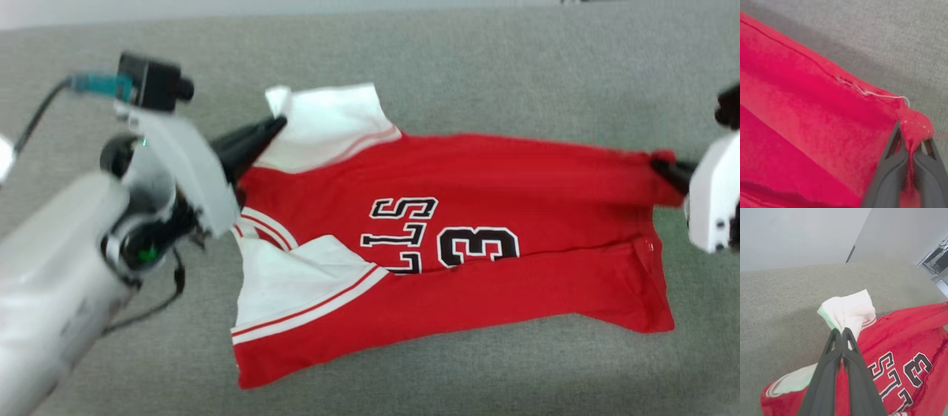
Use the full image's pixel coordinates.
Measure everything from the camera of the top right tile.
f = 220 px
Estimate the camera's range to pixel (809, 99). 0.181 meters
Taking depth into account, what's the distance between pixel (939, 58) and pixel (939, 121)? 0.052 meters
What is the depth value of pixel (939, 121)? 0.156 meters
Depth estimate for pixel (762, 155), please. 0.183 meters
Give the depth of pixel (832, 159) relative to the camera. 0.167 meters
Compute the depth of pixel (847, 179) in camera coordinates. 0.162 meters
